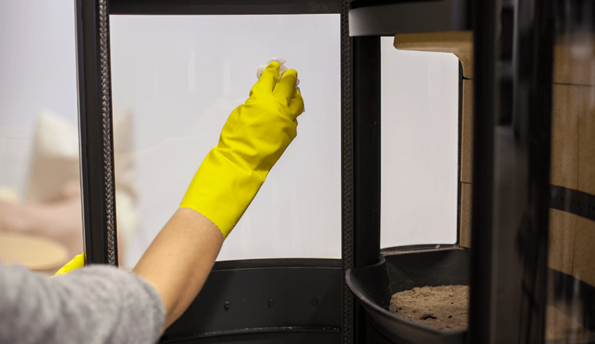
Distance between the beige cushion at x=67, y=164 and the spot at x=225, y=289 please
The 3D distance between the beige cushion at x=67, y=164 and the spot at x=225, y=289 comes to 0.79 metres.
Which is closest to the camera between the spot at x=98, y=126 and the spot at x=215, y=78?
Of the two, the spot at x=98, y=126 and the spot at x=215, y=78, the one nearest the camera is the spot at x=98, y=126.
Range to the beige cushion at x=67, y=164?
The depth of the beige cushion at x=67, y=164 is 2.83 metres.
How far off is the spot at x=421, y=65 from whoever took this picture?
The camera is separated from the spot at x=421, y=65 by 2.92 metres.
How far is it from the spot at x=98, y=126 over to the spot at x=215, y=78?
The spot at x=215, y=78 lies at a distance from the spot at x=98, y=126 of about 0.57 metres.
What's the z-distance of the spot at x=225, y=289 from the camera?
From where the picture was taken, the spot at x=225, y=289 is about 3.06 metres away.
